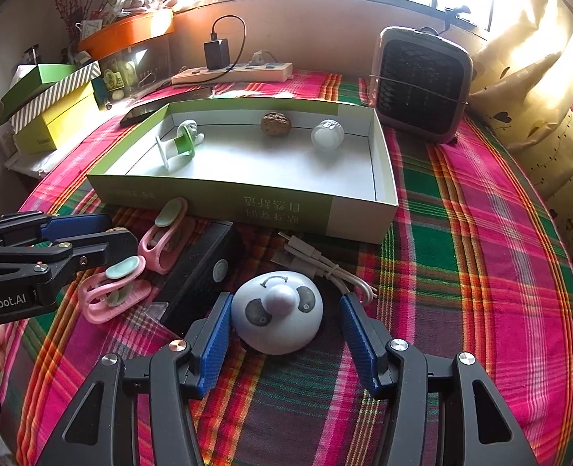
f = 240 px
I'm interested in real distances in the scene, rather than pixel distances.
From the spot at pixel (90,191) to the spot at pixel (343,372) it is 28.2 centimetres.
Measured in 3D, the distance from the spot at pixel (422,192) to the spot at pixel (368,384) is 17.2 centimetres.
The photo places the spot at pixel (368,384) at a depth of 6.6 centimetres.
Measured from the camera, the spot at pixel (322,416) is 8.8 centimetres away.
The camera is separated from the spot at pixel (343,372) by 10.2 centimetres.
